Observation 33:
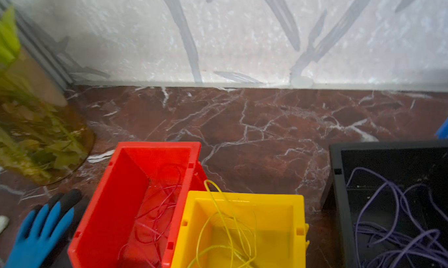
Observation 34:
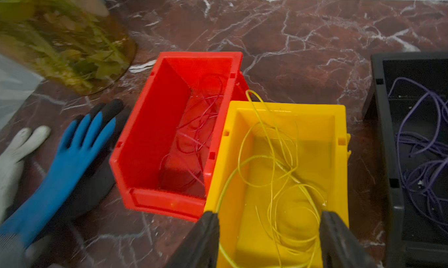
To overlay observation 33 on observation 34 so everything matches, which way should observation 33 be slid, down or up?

up

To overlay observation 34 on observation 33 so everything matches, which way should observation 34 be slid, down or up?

down

